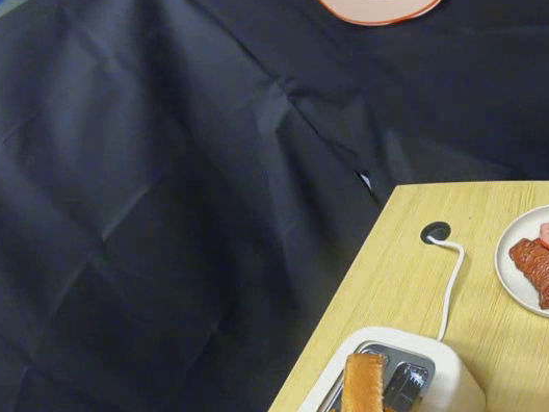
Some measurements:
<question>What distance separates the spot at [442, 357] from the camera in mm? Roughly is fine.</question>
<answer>The camera is 215 millimeters from the spot at [442, 357].</answer>
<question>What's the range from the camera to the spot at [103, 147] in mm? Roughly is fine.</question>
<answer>690 millimeters, roughly.</answer>
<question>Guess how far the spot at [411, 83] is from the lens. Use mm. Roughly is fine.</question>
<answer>716 millimeters from the camera.</answer>
